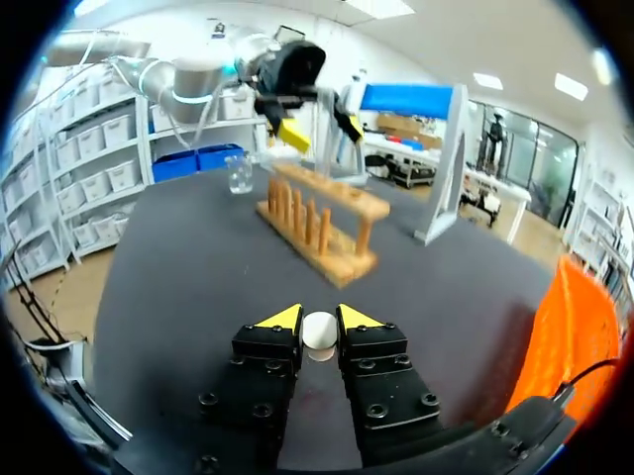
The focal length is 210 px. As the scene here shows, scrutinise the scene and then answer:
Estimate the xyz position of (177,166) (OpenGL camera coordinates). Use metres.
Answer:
(-1.177, 0.529, -1.361)

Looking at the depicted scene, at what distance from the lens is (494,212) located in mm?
2144

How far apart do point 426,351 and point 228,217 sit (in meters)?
0.371

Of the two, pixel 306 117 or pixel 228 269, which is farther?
pixel 306 117

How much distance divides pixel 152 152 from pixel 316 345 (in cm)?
229.3

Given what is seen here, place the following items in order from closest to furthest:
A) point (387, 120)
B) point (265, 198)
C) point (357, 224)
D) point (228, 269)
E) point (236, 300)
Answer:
point (236, 300) < point (228, 269) < point (357, 224) < point (265, 198) < point (387, 120)

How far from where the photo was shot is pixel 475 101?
347.9 cm

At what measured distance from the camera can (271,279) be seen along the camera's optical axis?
0.235m

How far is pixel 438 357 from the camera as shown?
0.146m

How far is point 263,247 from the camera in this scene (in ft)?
0.946

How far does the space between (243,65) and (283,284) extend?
36.0 centimetres

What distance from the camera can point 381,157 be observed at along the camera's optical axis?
2.194 metres

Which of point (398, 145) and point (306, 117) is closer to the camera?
point (398, 145)

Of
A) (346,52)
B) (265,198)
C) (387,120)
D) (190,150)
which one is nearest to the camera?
(265,198)

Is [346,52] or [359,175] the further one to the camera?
[346,52]

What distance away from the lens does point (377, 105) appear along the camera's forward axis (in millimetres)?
361

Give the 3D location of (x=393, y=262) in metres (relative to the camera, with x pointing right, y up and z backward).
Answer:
(0.099, -0.043, -0.272)

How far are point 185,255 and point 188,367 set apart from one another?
17.6 cm

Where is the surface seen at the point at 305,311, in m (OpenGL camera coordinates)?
(-0.016, -0.081, -0.200)

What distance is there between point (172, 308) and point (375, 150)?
10.960 feet

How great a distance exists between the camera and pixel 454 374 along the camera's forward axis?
12.7 centimetres

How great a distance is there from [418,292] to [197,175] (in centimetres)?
73.7

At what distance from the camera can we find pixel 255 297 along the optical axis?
210 millimetres
